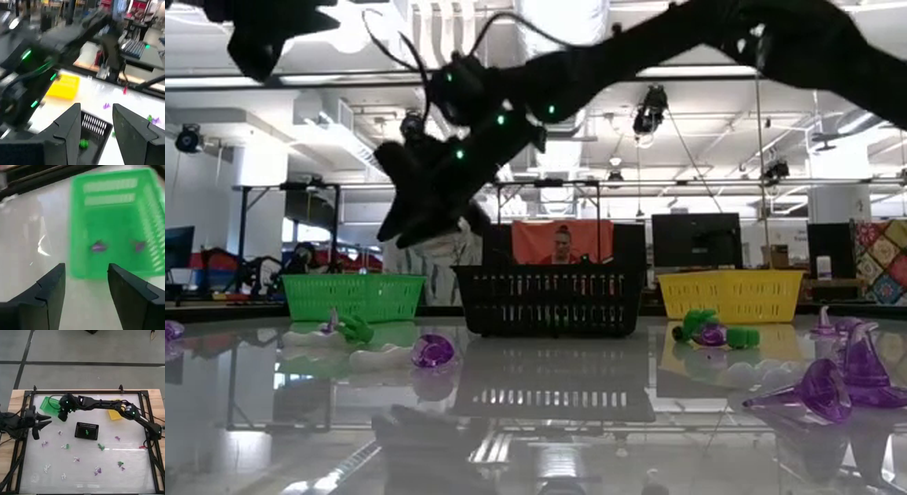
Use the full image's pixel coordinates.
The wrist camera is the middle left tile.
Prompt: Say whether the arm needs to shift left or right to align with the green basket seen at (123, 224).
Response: right

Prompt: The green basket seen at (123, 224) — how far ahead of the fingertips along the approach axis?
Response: approx. 133 mm

